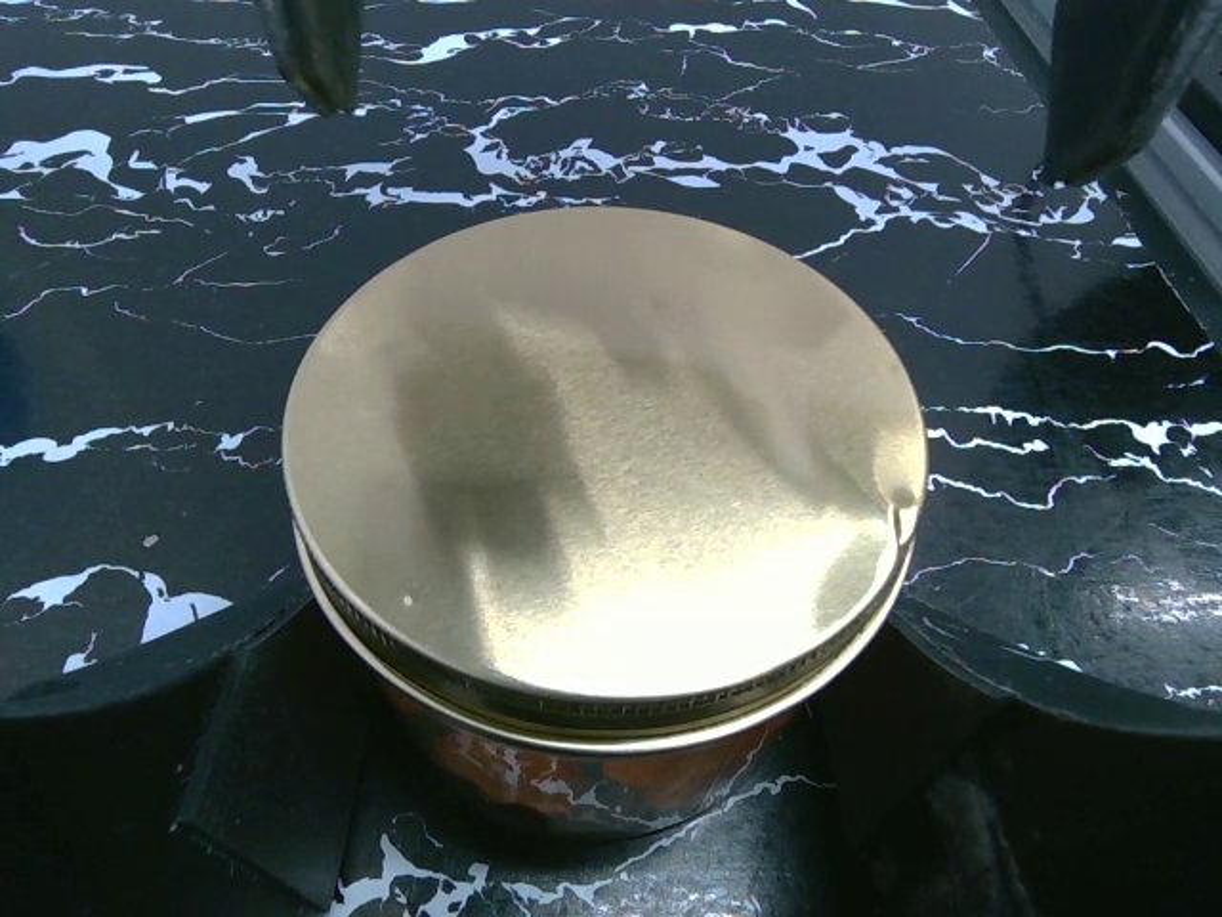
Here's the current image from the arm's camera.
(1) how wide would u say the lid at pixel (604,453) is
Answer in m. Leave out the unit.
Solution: 0.076
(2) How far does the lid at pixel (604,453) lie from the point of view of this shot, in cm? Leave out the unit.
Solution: 8.8
